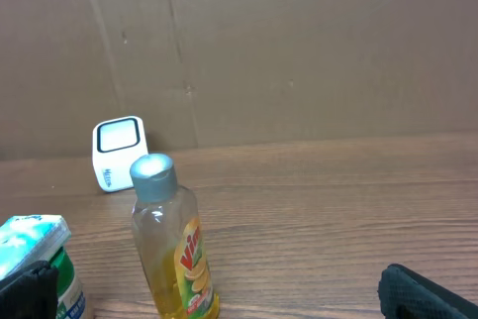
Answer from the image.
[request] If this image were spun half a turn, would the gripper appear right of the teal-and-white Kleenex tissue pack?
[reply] No
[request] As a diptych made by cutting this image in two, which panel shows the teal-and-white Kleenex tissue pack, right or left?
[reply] Left
